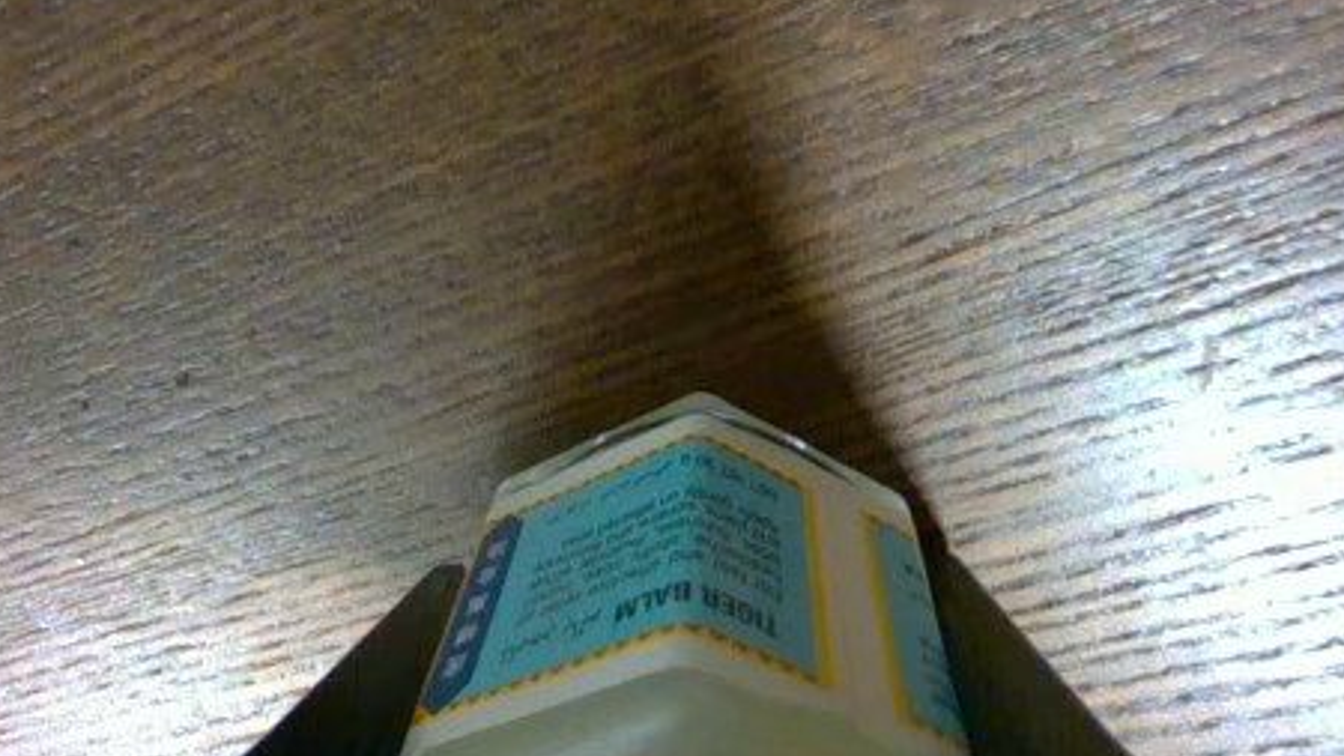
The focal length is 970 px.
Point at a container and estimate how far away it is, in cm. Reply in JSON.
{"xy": [691, 655], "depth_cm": 6.3}
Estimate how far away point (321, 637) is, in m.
0.11
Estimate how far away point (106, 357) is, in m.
0.10
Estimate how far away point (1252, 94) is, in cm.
7.5
